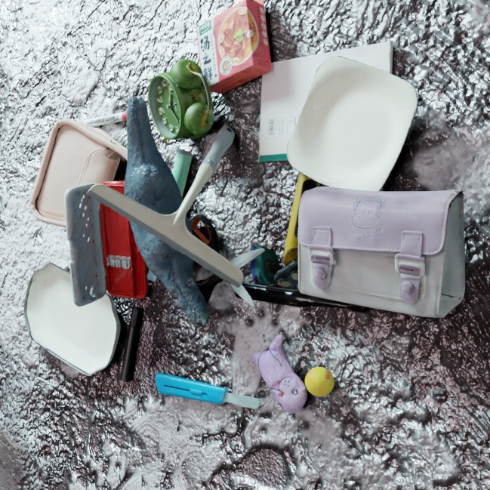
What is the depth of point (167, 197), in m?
1.017
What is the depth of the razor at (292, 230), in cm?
96.9
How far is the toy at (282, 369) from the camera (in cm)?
99.1
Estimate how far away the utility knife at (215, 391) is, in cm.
109.4
